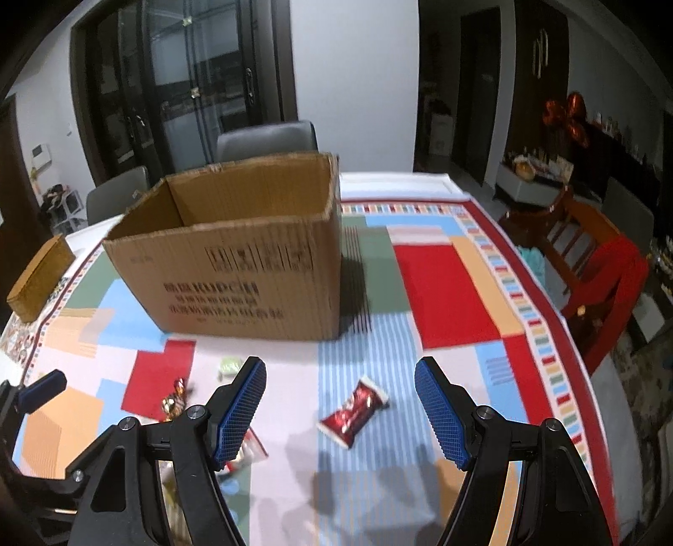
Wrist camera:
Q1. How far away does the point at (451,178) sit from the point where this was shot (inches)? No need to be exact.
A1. 96 inches.

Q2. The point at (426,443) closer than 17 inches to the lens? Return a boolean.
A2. True

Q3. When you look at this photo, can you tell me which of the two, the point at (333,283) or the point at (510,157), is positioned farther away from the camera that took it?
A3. The point at (510,157).

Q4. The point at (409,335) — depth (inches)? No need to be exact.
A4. 11 inches.

